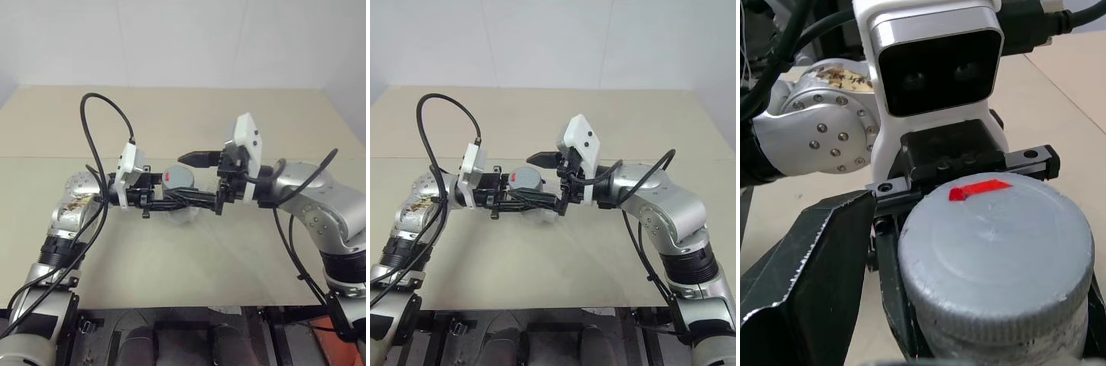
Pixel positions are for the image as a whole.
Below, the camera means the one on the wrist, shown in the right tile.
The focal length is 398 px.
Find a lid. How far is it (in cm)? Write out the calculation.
Position in the image: (994, 250)
Opposite edges: (899, 258), (1093, 258)
Span in pixels = 1093 − 899 = 194 px
True span ≈ 4.5 cm
Depth = focal length × true span ÷ span in pixels = 398 × 4.5 ÷ 194 = 9.2 cm
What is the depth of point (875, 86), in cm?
13.9
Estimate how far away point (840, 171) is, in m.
0.244
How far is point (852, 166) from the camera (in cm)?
24.2
